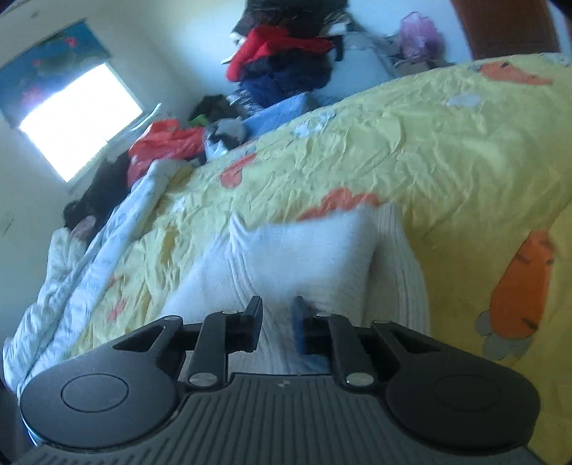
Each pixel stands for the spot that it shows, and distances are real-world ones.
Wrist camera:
How far from the spot at x=245, y=250 is the spot at x=234, y=22? Tell me briefly.
About 2.42 m.
Work out how far the spot at x=204, y=68 is from the camera's viewpoint. Answer in a sentence.
It's 2.21 m away.
Along the viewing direction, how far away is the spot at x=245, y=250? Tell me briefly.
About 0.24 m from the camera.
what depth is the spot at x=509, y=185 at
Tell me briefly.
0.17 m, roughly.
